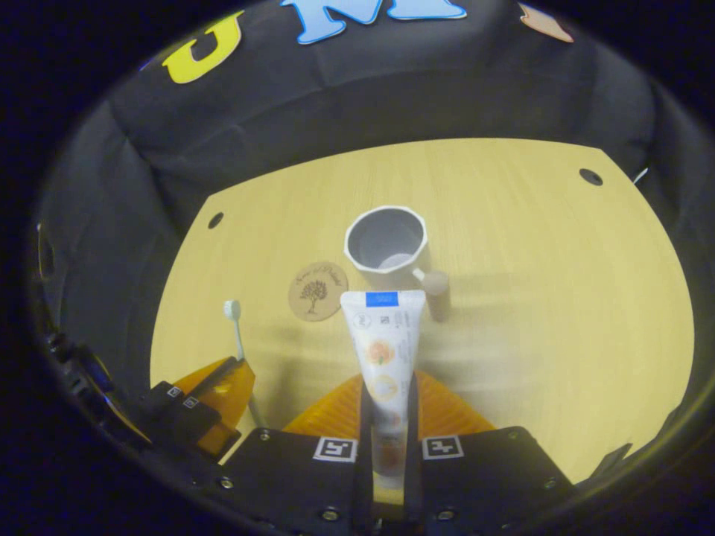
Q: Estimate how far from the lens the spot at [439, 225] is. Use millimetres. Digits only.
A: 321
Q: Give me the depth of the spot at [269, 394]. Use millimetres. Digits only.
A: 253
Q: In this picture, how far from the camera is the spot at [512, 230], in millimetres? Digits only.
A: 286
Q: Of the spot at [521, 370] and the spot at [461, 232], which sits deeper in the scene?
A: spot at [461, 232]
